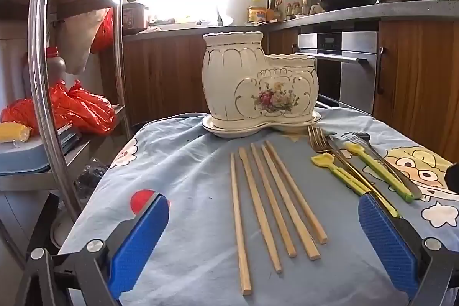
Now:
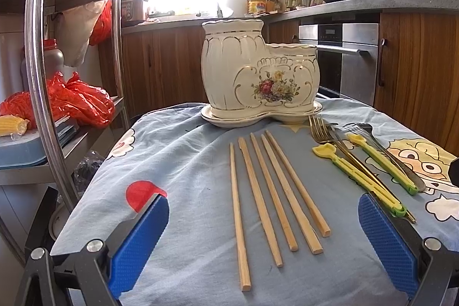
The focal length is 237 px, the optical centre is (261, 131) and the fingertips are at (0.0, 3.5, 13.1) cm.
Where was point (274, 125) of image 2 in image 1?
[273, 135]
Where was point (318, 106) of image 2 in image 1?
[317, 116]
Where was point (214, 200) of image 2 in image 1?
[216, 209]
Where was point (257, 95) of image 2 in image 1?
[257, 106]
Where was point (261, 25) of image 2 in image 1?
[261, 37]
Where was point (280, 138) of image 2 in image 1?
[279, 148]
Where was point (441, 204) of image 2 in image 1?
[437, 211]
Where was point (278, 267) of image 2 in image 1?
[278, 273]
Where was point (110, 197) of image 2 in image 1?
[115, 205]
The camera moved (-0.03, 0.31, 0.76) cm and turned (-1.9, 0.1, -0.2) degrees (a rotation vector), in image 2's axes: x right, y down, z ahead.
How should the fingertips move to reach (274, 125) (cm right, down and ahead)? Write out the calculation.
Match in image 1: (273, 135)
Lens distortion: small
With the camera's turn undone = (273, 135) rotated by (1.9, -0.1, 0.2) degrees = (273, 127)
Disparity in y = 127 − 125 = 2 px, too small to triangulate
Depth by eye ≈ 34.5 cm
Right of the camera = (x − centre x) × depth / focal length = (274 − 261) × 34.5 / 237 = 1.9 cm
Down from the camera = (y − centre y) × depth / focal length = (125 − 131) × 34.5 / 237 = -0.9 cm
Offset = (right, down, depth) − fingertips = (1.9, -0.9, 34.5) − (0.0, 3.5, 13.1) = (1.9, -4.4, 21.4) cm
Is that point where the fingertips would close? no
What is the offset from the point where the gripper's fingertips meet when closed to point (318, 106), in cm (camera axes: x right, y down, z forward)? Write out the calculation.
Match in image 1: (317, 116)
Lens distortion: small
With the camera's turn undone = (317, 116) rotated by (1.9, -0.1, 0.2) degrees = (317, 108)
Disparity in y = 108 − 106 = 2 px, too small to triangulate
Depth by eye ≈ 36.5 cm
Right of the camera ≈ 9.1 cm
Down from the camera ≈ -3.9 cm
Offset = (right, down, depth) − fingertips = (9.1, -3.9, 36.5) − (0.0, 3.5, 13.1) = (9.1, -7.4, 23.4) cm
Is that point where the fingertips would close? no
